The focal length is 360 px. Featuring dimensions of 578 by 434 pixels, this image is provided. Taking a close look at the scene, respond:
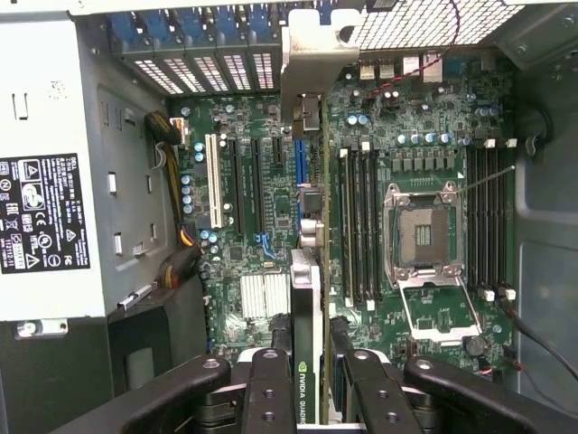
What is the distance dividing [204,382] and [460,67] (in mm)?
351

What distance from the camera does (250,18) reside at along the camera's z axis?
21.2 centimetres

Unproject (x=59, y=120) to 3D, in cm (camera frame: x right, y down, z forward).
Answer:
(-12.5, -5.5, 19.2)

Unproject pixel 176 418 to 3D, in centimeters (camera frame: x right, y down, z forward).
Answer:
(-2.8, 4.9, 8.7)

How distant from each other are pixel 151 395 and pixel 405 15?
0.862 feet

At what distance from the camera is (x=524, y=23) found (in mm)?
249

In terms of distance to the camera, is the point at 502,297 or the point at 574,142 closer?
the point at 574,142

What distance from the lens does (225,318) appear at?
0.349 m

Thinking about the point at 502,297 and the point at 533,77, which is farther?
the point at 502,297

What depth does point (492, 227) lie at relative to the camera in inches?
13.51

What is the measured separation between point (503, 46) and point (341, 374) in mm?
297

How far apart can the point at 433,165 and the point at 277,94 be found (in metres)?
0.162

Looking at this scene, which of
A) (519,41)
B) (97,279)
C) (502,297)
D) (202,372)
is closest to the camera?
(202,372)

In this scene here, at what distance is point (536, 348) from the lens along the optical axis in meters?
0.327

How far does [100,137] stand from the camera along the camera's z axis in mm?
209

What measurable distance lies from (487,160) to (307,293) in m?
0.288

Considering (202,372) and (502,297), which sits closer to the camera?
(202,372)

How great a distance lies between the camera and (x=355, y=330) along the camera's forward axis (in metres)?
0.352

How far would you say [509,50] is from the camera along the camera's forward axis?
0.916 ft

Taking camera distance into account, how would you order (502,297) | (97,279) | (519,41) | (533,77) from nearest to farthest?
(97,279)
(519,41)
(533,77)
(502,297)

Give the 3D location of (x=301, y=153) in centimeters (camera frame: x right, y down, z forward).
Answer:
(1.2, -6.4, 33.3)

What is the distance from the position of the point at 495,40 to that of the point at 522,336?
27.4 cm

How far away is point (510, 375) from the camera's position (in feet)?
1.181
